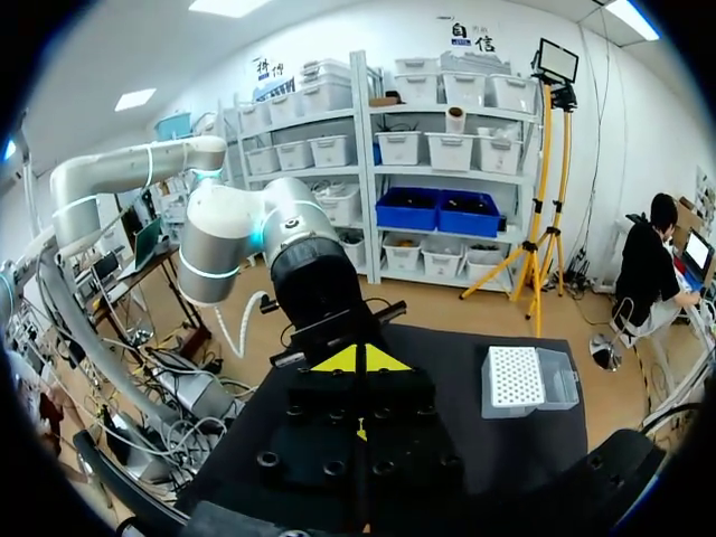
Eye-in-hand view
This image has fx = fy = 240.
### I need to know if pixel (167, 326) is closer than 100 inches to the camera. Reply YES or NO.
YES

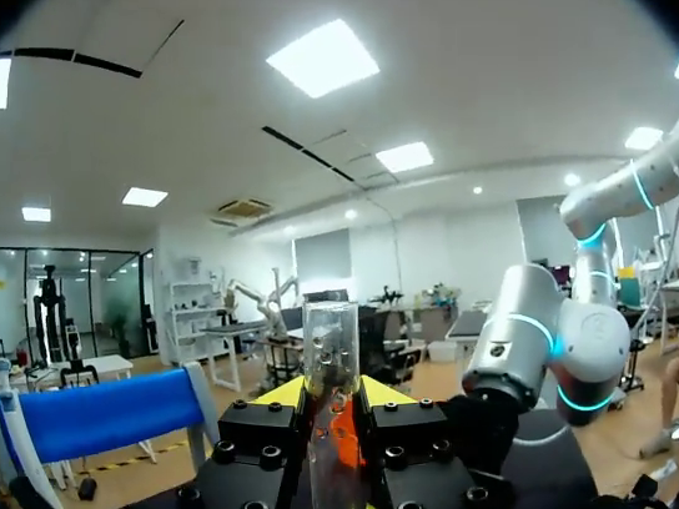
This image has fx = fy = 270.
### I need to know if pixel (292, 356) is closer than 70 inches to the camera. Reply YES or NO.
NO

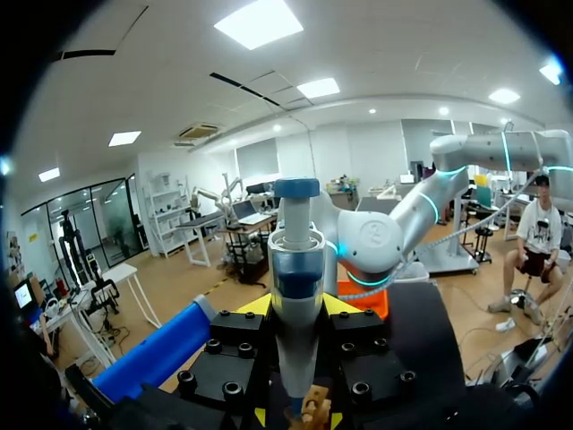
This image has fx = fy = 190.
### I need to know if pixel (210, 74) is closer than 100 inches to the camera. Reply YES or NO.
YES

